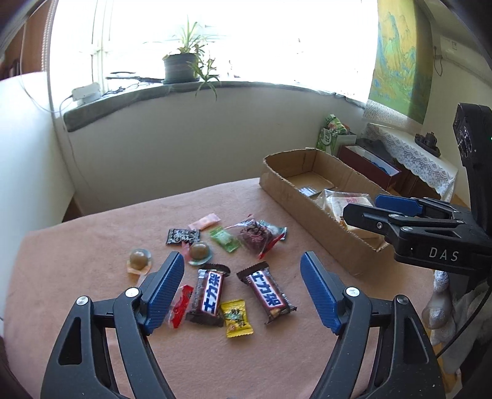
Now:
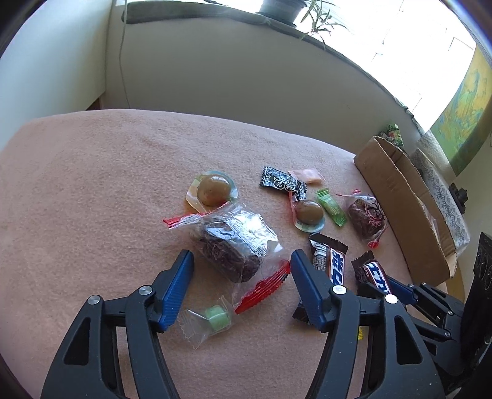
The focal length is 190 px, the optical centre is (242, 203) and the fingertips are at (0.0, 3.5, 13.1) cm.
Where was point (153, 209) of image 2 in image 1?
[110, 275]
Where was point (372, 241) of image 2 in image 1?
[259, 254]
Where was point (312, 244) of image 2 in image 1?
[198, 272]
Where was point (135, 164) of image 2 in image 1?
[98, 253]
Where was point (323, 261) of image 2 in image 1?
[200, 282]
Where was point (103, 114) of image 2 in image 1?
[74, 224]
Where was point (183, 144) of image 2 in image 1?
[121, 232]
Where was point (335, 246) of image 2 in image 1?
[219, 268]
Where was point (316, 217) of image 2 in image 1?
[203, 253]
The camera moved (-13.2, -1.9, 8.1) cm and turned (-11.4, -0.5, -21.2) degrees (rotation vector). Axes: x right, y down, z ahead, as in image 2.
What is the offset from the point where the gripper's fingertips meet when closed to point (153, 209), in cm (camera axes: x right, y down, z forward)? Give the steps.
In image 1: (110, 275)
Lens distortion: too large to triangulate
Estimated depth ~ 13.4 cm
Right of the camera ~ -6.8 cm
Down from the camera ~ 0.4 cm
Offset = (right, down, depth) - fingertips = (-6.8, 0.4, 13.4) - (0.0, 3.5, 13.1) = (-6.8, -3.1, 0.3) cm
Would closing now pinch that exact spot? no
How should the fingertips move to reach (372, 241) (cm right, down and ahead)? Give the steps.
In image 1: (259, 254)
Lens distortion: too large to triangulate
Estimated depth ~ 16.6 cm
Right of the camera ~ 14.0 cm
Down from the camera ~ 4.0 cm
Offset = (right, down, depth) - fingertips = (14.0, 4.0, 16.6) - (0.0, 3.5, 13.1) = (14.0, 0.5, 3.5) cm
Would closing now pinch that exact spot? no
